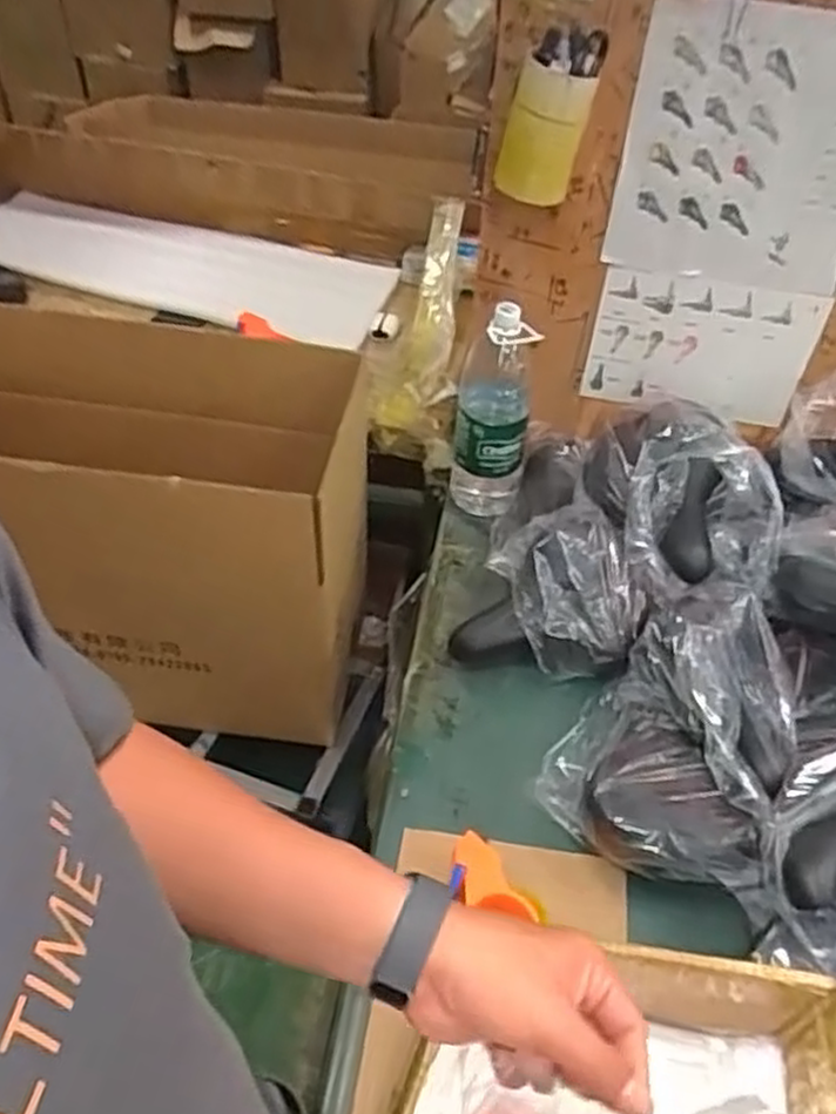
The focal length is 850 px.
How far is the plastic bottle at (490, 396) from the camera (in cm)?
119.8
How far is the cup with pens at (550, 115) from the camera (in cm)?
94.1
